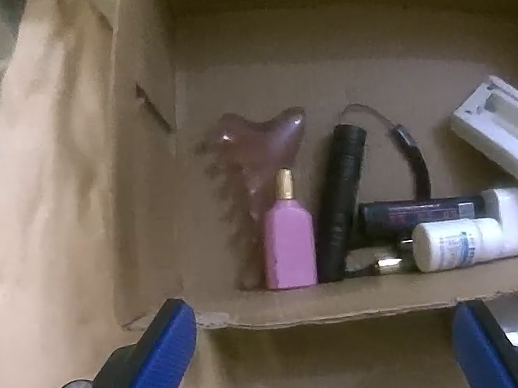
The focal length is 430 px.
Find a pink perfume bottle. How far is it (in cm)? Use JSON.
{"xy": [289, 236], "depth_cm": 21.7}
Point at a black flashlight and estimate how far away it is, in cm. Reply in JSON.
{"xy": [342, 197], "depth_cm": 23.6}
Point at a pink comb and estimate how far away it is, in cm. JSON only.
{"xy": [253, 151], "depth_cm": 24.8}
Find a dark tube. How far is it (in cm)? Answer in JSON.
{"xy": [417, 212], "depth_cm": 24.0}
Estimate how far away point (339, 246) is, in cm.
23.2
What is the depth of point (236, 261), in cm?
23.6
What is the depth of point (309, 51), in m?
0.262
